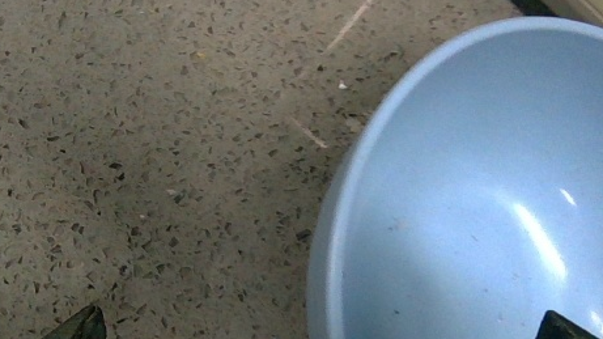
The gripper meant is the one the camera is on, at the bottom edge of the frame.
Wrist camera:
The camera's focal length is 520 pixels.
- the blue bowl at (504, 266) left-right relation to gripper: Right.
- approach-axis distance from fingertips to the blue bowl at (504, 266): 6.5 centimetres.
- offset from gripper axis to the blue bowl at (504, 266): 6.8 centimetres right / 2.9 centimetres down.
